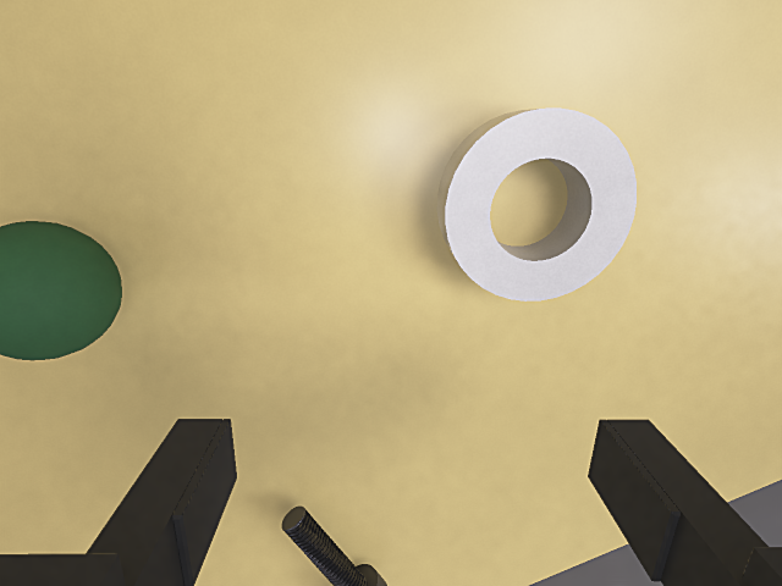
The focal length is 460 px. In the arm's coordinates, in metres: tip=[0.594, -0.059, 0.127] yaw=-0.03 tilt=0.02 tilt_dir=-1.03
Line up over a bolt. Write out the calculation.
Bolt: at (326, 552)
Spot straight below the gripper: (398, 316)
Error right in the picture ≈ -0.028 m
Error up in the picture ≈ -0.103 m
Picture right, in the arm's axes = (cos(yaw), sin(yaw)) = (cos(-0.03), sin(-0.03)) = (1.000, -0.030)
Picture up, in the arm's axes = (-sin(yaw), cos(yaw)) = (0.030, 1.000)
Move = error right * picture right + error up * picture up = -0.028 * (1.000, -0.030) + (-0.103) * (0.030, 1.000) = (-0.031, -0.102) m
New position = tip + move = (0.594, -0.059) + (-0.031, -0.102) = (0.563, -0.161) m
Distance to move = sqrt((-0.031)^2 + (-0.102)^2) = 0.107 m
Lined up to begin with (within 0.02 m)? 0.107 >= 0.02, so no
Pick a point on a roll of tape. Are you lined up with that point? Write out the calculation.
Roll of tape: at (581, 222)
Spot straight below the gripper: (398, 316)
Error right in the picture ≈ 0.057 m
Error up in the picture ≈ 0.040 m
Picture right, in the arm's axes = (cos(yaw), sin(yaw)) = (cos(-0.03), sin(-0.03)) = (1.000, -0.030)
Picture up, in the arm's axes = (-sin(yaw), cos(yaw)) = (0.030, 1.000)
Move = error right * picture right + error up * picture up = 0.057 * (1.000, -0.030) + 0.040 * (0.030, 1.000) = (0.058, 0.038) m
New position = tip + move = (0.594, -0.059) + (0.058, 0.038) = (0.652, -0.021) m
Distance to move = sqrt(0.058^2 + 0.038^2) = 0.069 m
Lined up (within 0.02 m)? 0.069 >= 0.02, so no
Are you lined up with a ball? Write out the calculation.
Ball: at (54, 291)
Spot straight below the gripper: (398, 316)
Error right in the picture ≈ -0.099 m
Error up in the picture ≈ 0.022 m
Picture right, in the arm's axes = (cos(yaw), sin(yaw)) = (cos(-0.03), sin(-0.03)) = (1.000, -0.030)
Picture up, in the arm's axes = (-sin(yaw), cos(yaw)) = (0.030, 1.000)
Move = error right * picture right + error up * picture up = -0.099 * (1.000, -0.030) + 0.022 * (0.030, 1.000) = (-0.098, 0.025) m
New position = tip + move = (0.594, -0.059) + (-0.098, 0.025) = (0.496, -0.034) m
Distance to move = sqrt((-0.098)^2 + 0.025^2) = 0.101 m
Lined up (within 0.02 m)? 0.101 >= 0.02, so no
